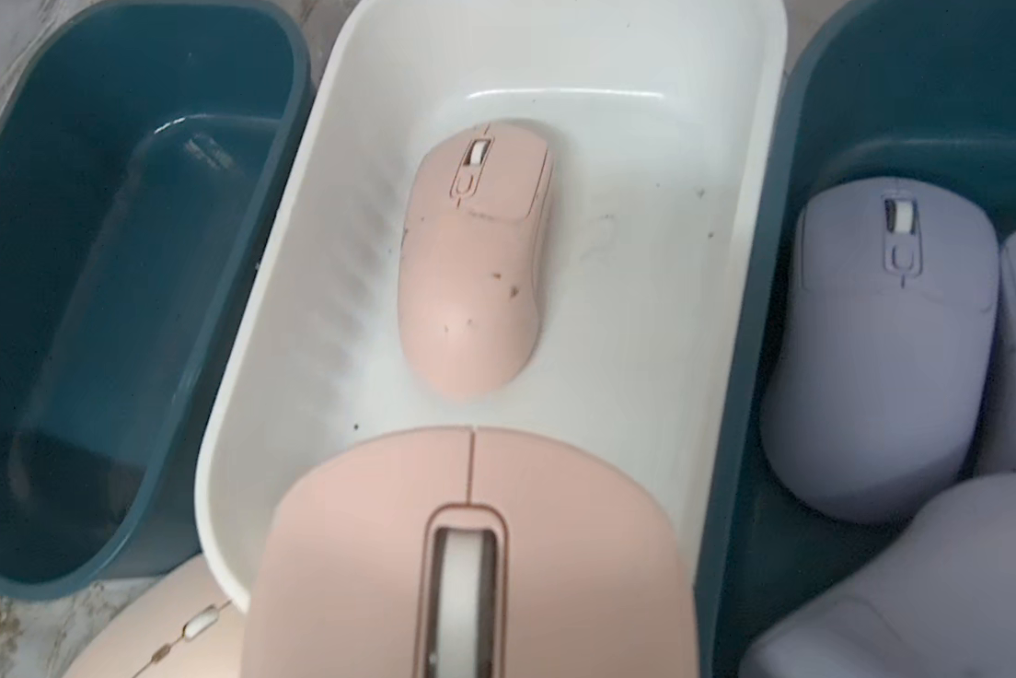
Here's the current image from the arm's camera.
1. Not the length, the width: how wide is the pale pink oval plastic mouse seen at column 481, row 192 (cm)? Just the number.
5.3
2. I'm trying to figure out if the white oval plastic bin seen at column 604, row 35 or the dark teal oval plastic bin seen at column 51, row 377 is closer to the camera. Which?
white oval plastic bin
3. If I'm looking through this camera, how far away is the pale pink oval plastic mouse seen at column 481, row 192 (cm)? Just the number.
23.7
4. What is the real-world size of the pale pink oval plastic mouse seen at column 481, row 192 at its longest (cm)? Just the number.
10.6
